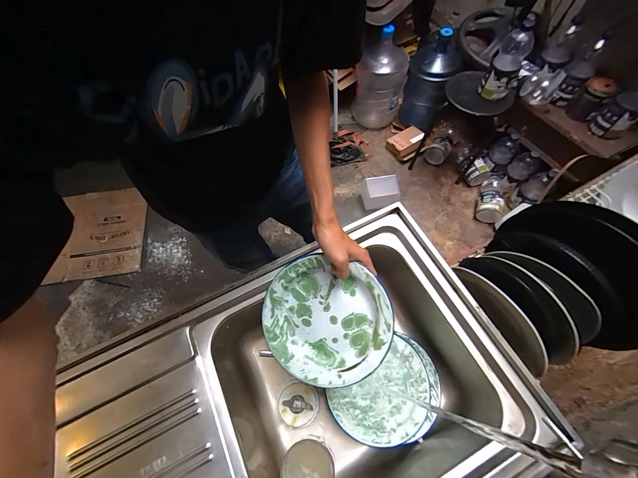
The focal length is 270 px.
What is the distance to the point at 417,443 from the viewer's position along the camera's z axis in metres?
0.53

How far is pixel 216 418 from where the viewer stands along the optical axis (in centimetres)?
44.8

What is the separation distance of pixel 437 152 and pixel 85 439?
1.70 m

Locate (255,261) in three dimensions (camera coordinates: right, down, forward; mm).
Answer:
(-187, 67, 789)

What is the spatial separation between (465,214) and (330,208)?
4.156 feet

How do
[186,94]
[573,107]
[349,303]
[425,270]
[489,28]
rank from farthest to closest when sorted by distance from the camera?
[489,28], [573,107], [425,270], [349,303], [186,94]

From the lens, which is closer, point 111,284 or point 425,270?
point 425,270

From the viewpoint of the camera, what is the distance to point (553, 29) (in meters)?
1.08

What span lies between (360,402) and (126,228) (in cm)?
149.6

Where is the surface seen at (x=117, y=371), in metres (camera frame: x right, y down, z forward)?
(-0.354, 0.233, 0.473)

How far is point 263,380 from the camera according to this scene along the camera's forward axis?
60.3cm

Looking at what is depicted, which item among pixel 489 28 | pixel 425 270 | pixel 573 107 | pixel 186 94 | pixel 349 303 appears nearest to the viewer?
pixel 186 94

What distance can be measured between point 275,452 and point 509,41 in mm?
1451

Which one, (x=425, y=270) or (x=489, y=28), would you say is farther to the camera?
(x=489, y=28)

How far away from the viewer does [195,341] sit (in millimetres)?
498

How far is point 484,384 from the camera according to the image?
1.530 feet

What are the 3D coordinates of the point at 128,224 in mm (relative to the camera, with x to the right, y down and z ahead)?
(-1041, -78, 1472)

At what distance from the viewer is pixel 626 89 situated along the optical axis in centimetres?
95.1

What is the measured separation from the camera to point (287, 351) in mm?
461

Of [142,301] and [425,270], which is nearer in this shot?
[425,270]

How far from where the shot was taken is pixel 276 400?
23.70 inches

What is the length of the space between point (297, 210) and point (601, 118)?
1264 millimetres

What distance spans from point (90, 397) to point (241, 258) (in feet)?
1.26
